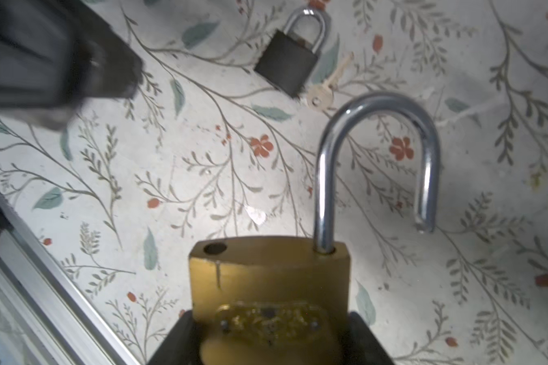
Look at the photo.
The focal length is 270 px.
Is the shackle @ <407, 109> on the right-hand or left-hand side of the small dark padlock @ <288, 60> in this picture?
right
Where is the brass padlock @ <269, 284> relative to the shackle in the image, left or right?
left
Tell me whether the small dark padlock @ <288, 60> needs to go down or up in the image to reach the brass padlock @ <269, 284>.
down
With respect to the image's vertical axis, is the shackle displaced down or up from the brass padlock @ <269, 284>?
up
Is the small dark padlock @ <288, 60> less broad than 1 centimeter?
nope
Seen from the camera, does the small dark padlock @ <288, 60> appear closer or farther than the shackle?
farther
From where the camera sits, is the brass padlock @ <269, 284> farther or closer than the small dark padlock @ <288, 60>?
closer
